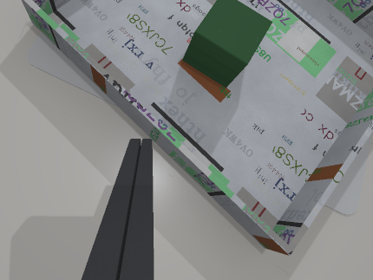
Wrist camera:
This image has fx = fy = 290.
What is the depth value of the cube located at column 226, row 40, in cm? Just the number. 19.3
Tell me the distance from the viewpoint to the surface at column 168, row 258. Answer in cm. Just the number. 20.0
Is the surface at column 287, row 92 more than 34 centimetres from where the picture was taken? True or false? false
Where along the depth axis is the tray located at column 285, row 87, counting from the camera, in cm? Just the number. 24.5
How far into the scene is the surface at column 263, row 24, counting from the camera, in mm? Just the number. 203
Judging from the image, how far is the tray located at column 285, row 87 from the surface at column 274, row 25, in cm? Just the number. 6.1
